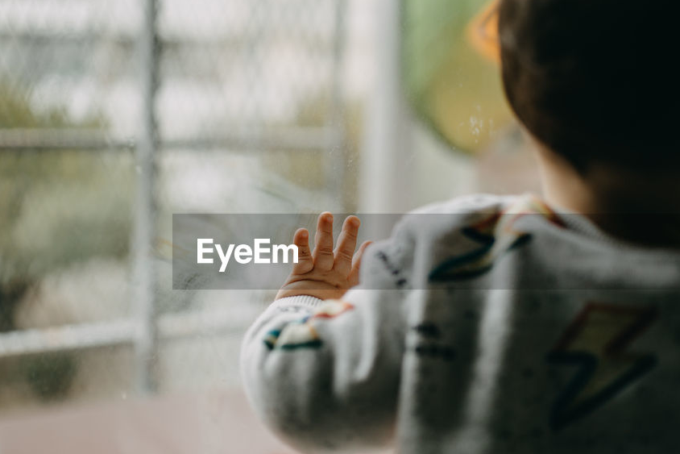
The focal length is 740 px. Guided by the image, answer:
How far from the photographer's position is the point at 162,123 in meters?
1.24

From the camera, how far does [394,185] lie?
810mm

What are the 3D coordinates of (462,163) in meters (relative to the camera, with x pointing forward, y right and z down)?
(0.80, 0.13, -0.07)

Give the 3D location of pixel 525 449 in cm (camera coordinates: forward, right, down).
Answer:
(44, 11, 13)

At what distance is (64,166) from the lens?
4.78 ft

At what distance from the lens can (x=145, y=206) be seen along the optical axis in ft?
3.43

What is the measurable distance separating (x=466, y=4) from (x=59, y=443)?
0.87 m

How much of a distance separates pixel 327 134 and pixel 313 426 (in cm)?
51

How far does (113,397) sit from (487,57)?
0.75m

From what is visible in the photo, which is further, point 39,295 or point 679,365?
point 39,295

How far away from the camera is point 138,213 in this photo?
3.61 ft

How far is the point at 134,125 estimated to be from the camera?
1263 millimetres

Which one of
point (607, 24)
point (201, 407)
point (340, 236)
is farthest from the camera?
point (201, 407)

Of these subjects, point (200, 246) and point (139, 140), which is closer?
point (200, 246)

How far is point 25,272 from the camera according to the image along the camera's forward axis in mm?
1384

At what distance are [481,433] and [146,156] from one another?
877 millimetres

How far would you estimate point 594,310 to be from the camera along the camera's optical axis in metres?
0.45

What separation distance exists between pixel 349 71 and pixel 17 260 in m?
0.75

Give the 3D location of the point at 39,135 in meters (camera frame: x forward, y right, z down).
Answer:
(1.31, -0.53, -0.16)

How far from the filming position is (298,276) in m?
0.59

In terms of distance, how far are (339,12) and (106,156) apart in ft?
1.92

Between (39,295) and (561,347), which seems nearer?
(561,347)

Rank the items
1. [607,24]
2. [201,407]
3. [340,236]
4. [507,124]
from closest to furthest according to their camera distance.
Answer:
[607,24]
[340,236]
[507,124]
[201,407]
